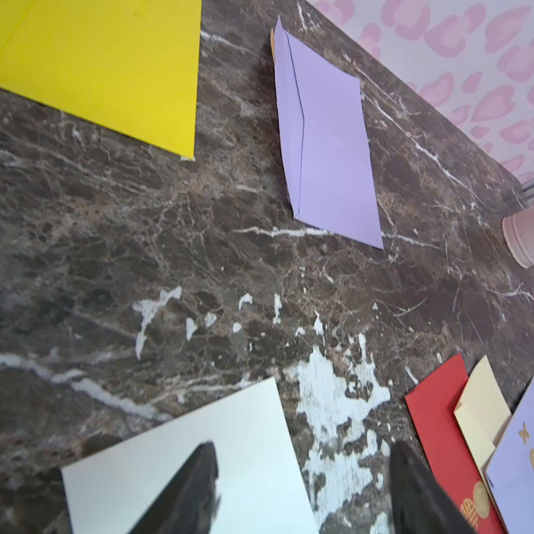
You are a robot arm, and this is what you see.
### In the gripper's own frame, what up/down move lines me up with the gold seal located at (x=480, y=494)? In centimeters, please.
The up/down offset of the gold seal located at (x=480, y=494) from the tool axis, in the gripper's frame, is 20.5 cm down.

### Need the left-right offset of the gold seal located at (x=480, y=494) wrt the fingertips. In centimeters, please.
16.2 cm right, more or less.

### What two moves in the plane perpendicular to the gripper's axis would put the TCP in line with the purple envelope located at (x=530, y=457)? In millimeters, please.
The gripper should go 255 mm right and 238 mm down.

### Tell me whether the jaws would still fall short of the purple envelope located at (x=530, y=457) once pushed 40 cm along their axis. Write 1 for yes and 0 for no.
0

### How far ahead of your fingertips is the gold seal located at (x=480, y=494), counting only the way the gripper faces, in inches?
4.3 in in the pointing direction.

